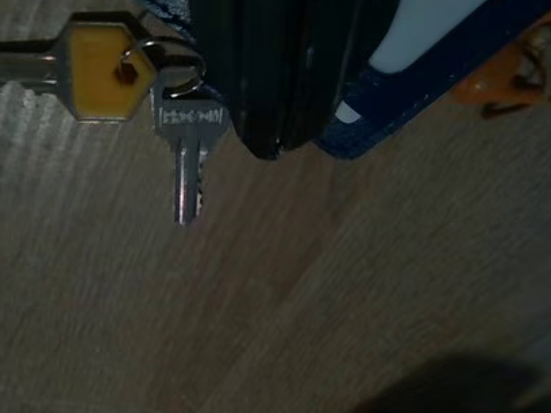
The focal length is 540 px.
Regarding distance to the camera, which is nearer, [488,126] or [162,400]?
[488,126]

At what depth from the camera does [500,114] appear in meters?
0.17

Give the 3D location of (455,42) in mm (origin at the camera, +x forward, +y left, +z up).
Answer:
(136, -44, 40)

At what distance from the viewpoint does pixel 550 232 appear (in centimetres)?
20.7

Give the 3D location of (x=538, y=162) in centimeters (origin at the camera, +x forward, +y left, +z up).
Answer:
(18.3, -8.6, 1.4)

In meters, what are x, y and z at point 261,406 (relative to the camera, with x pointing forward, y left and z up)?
(0.257, 0.007, -0.096)

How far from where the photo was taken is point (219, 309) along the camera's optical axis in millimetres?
209

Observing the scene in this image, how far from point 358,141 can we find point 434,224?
0.06 m

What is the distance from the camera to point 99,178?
159 mm

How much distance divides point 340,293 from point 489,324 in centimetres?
7.3

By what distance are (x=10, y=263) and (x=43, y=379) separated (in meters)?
0.07

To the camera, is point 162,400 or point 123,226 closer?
point 123,226

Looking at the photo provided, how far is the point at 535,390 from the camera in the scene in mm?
275

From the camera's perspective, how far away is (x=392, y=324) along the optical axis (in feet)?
0.75

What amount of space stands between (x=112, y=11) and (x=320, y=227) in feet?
0.32

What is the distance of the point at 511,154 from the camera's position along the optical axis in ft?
0.59

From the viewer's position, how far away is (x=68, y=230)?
0.561ft

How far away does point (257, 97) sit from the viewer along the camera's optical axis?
0.08 metres

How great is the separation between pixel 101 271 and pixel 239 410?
0.11m

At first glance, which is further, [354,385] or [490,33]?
[354,385]

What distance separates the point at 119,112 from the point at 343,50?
0.08 meters
